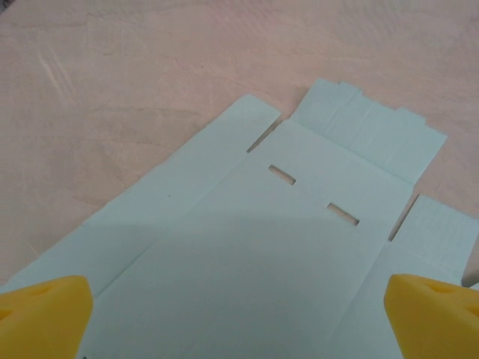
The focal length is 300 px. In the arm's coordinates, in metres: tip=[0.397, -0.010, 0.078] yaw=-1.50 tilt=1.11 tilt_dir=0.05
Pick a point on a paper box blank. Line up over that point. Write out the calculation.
Paper box blank: pixel (247, 247)
Spot straight below the gripper: (232, 329)
Error right in the image ~ 0.008 m
Error up in the image ~ 0.042 m
Image right, in the arm's axes = (cos(yaw), sin(yaw)) = (cos(-1.50), sin(-1.50)) = (0.071, -0.997)
Image up, in the arm's axes = (-sin(yaw), cos(yaw)) = (0.997, 0.071)
Move = error right * image right + error up * image up = 0.008 * (0.071, -0.997) + 0.042 * (0.997, 0.071) = (0.042, -0.005) m
New position = tip + move = (0.397, -0.010) + (0.042, -0.005) = (0.439, -0.015) m
Distance to move = sqrt(0.042**2 + (-0.005)**2) = 0.042 m
Lined up before moving (within 0.02 m)? 0.042 >= 0.02, so no
